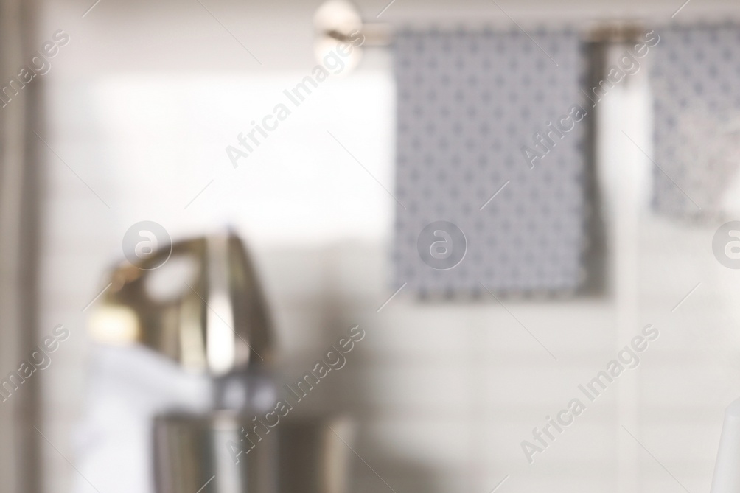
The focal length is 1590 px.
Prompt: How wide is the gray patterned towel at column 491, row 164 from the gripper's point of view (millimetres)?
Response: 193 millimetres.

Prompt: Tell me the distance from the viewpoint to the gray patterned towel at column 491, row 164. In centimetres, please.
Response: 165.3 centimetres.

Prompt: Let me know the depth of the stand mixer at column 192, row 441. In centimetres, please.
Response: 150.0 centimetres.

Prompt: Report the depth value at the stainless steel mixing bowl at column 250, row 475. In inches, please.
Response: 60.3 inches.

